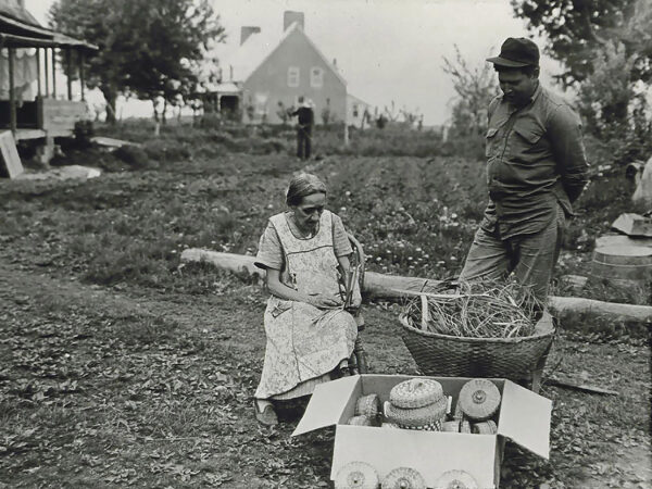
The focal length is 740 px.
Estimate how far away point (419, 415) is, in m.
3.551
